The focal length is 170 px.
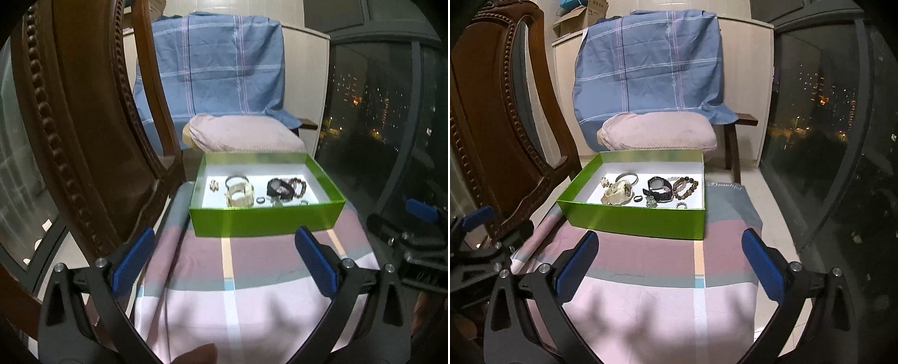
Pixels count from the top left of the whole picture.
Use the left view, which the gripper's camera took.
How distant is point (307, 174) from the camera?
417 mm

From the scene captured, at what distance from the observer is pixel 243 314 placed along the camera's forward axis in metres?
0.176

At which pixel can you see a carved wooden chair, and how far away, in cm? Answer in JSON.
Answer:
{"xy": [84, 140], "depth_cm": 12.4}

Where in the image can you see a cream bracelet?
(241, 194)

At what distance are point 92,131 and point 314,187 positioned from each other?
1.434 ft

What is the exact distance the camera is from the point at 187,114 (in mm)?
910

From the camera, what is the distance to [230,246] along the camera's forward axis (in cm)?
27.9

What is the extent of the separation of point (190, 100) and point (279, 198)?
0.829 metres

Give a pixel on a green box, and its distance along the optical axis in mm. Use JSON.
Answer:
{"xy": [266, 221], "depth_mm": 271}

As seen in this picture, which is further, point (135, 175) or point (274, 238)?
point (274, 238)

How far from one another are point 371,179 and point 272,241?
0.831 metres

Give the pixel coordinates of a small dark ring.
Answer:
(260,199)

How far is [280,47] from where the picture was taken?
800 millimetres

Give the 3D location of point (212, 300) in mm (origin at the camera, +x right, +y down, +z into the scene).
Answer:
(-15, 172, 196)

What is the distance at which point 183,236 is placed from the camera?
0.296 metres

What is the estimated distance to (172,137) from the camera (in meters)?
0.348

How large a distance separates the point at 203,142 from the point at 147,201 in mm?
300

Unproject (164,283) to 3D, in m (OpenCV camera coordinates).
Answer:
(-0.081, 0.143, 0.190)

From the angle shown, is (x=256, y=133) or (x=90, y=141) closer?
(x=90, y=141)

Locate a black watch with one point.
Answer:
[278, 189]

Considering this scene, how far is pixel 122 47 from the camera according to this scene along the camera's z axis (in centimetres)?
16.2

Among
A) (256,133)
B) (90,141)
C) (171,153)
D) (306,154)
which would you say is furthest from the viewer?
(256,133)
